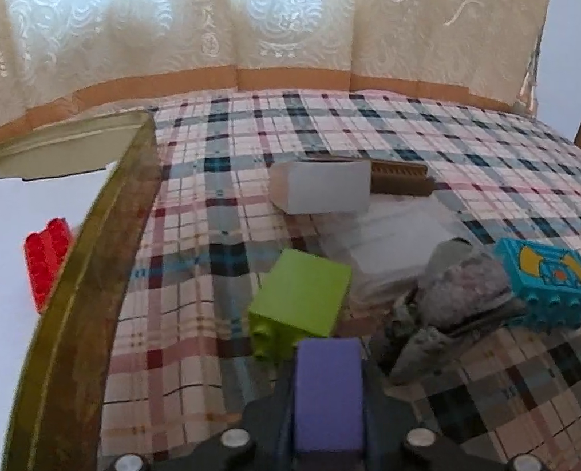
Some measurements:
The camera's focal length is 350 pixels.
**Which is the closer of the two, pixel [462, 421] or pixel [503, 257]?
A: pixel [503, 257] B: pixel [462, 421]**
B

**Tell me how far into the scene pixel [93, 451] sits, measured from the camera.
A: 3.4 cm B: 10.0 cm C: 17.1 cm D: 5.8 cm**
B

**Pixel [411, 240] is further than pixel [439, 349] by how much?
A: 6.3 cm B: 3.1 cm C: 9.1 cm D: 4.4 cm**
A

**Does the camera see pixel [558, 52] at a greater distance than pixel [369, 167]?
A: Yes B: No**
A

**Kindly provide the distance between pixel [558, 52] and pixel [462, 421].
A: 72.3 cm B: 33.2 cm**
A

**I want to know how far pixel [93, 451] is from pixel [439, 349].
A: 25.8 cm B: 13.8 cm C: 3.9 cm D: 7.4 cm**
B

